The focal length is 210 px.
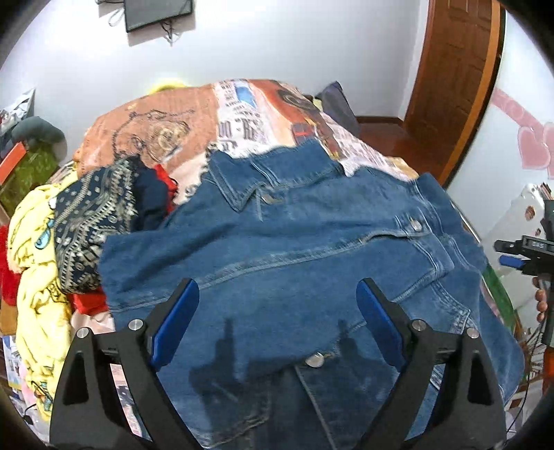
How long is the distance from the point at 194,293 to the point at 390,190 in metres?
0.314

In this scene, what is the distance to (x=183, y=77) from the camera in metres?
0.992

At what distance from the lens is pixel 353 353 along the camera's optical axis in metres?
0.156

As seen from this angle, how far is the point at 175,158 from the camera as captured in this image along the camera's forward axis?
438mm

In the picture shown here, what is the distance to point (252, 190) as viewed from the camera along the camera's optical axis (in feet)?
0.905

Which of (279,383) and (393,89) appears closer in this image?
(279,383)

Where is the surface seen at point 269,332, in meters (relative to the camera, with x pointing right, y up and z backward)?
(-0.007, -0.095, -0.168)

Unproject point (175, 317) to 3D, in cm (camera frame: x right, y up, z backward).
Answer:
(-4.5, -4.1, -7.8)

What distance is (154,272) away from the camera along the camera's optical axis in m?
0.197

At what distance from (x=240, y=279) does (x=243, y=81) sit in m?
0.673

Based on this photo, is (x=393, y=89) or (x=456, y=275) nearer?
(x=456, y=275)

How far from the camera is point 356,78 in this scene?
1345 mm

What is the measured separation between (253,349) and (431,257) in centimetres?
23.2

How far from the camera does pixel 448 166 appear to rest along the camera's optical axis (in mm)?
892

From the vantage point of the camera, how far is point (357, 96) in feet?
4.888

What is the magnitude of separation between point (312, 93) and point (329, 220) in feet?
4.902

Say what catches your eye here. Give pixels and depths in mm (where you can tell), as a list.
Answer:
- bed (166, 125): 471 mm
- dark screen (158, 12)
- wooden door (454, 80)

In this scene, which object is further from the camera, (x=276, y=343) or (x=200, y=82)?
(x=200, y=82)
